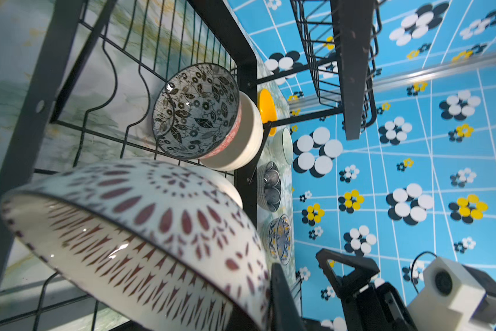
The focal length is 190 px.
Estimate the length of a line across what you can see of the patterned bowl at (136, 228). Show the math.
Real size: about 7.8 cm
Edges: (48, 178), (268, 306)
Apparent size = sqrt((268 - 48)^2 + (306 - 178)^2) = 255 px
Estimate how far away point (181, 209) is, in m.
0.061
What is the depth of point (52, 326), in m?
0.154
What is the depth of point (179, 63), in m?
0.304
